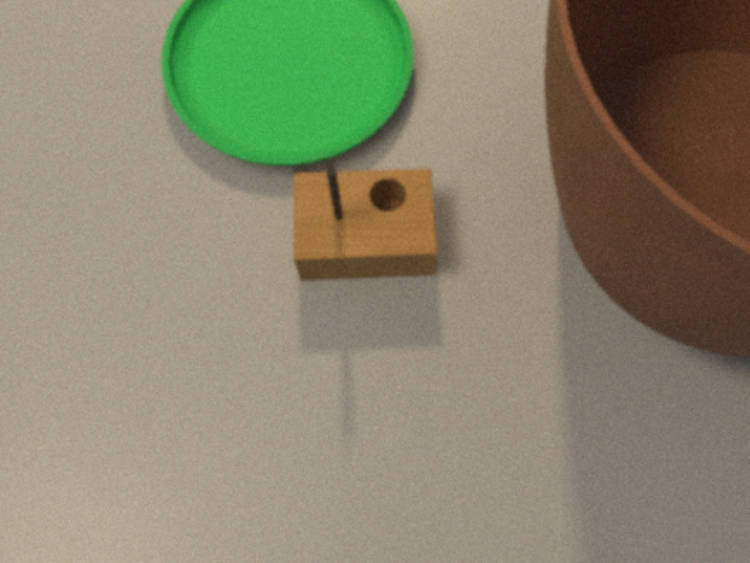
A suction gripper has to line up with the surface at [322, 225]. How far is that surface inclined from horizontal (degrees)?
0 deg.
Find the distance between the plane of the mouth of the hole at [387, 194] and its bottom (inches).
1 in.
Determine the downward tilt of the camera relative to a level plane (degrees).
69 deg.
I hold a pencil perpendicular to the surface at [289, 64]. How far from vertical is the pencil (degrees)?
0 deg.
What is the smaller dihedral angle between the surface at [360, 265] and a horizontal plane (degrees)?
89 deg.
